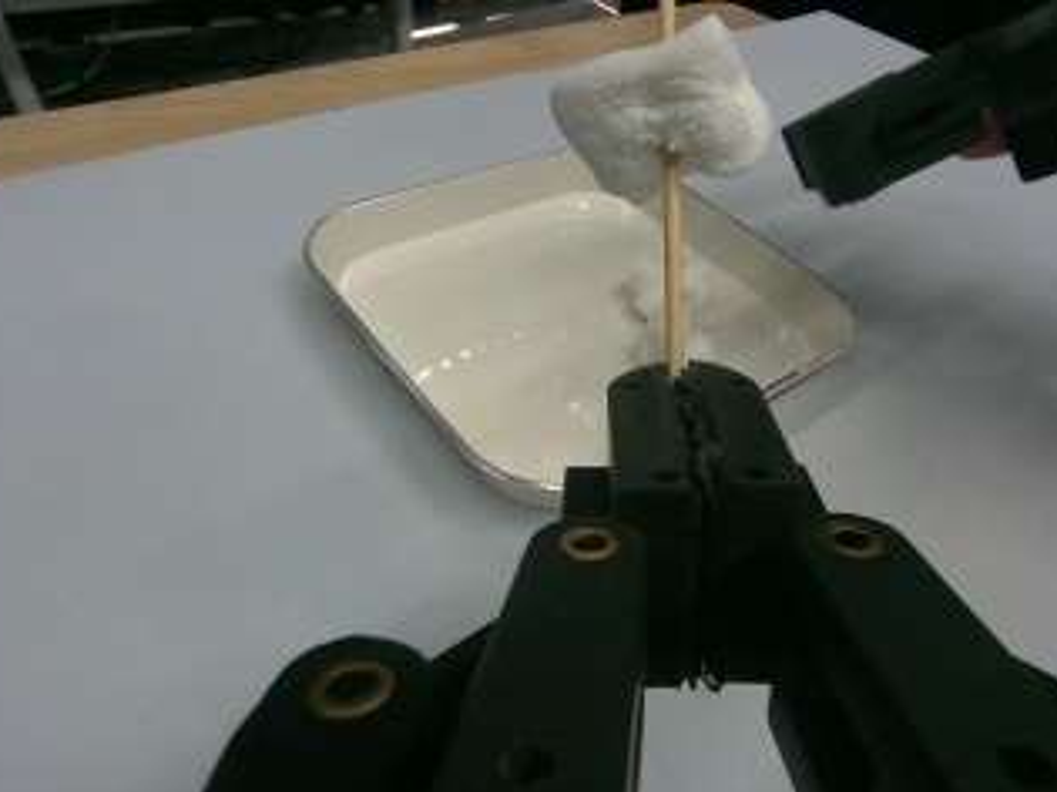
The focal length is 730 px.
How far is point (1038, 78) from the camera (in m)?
0.16
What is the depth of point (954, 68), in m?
0.17
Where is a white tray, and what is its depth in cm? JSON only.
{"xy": [471, 266], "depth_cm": 27.7}
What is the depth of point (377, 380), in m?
0.23
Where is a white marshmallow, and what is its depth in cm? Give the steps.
Position in the image: (652, 95)
Edge pixels: (578, 150), (750, 85)
Span in pixels = √((750 - 578)² + (150 - 85)²) = 184 px
True span ≈ 4.1 cm
Distance = focal length × true span / span in pixels = 730 × 4.1 / 184 = 16.3 cm
